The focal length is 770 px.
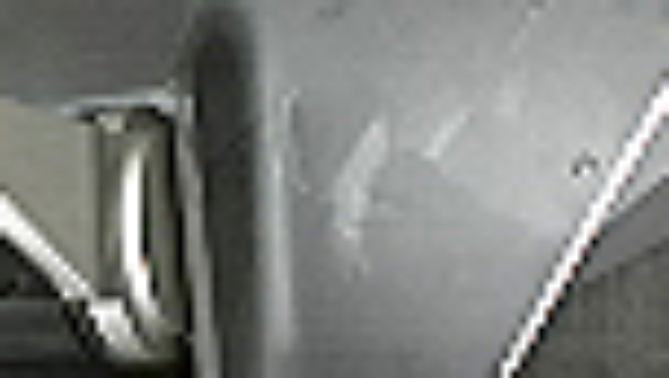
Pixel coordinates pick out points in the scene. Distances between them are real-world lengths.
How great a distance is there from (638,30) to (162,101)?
0.809ft

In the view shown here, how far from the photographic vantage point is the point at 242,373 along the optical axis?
1.323 ft

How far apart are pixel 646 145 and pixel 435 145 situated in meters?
0.093

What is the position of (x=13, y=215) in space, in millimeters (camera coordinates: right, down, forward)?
(-135, 11, 308)

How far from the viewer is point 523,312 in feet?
1.260

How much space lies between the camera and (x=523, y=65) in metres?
0.395

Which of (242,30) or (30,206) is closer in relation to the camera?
(30,206)

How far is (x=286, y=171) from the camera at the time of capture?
0.409 metres

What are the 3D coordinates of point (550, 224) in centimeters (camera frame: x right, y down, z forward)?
(9.9, 1.7, 38.6)

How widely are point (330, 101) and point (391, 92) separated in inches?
1.23

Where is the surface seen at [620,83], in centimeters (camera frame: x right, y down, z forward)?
(12.9, -4.8, 38.7)

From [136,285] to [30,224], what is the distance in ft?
0.205

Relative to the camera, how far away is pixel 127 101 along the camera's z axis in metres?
0.452

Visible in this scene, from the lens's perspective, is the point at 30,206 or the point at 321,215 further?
the point at 321,215

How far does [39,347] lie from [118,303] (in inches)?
2.32

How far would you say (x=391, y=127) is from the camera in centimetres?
40.3

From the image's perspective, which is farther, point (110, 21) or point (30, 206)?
point (110, 21)

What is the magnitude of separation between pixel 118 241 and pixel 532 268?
19.7cm

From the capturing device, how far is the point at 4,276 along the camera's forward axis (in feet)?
1.080

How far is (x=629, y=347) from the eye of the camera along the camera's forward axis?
65.8 cm

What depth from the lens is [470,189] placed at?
39.4cm
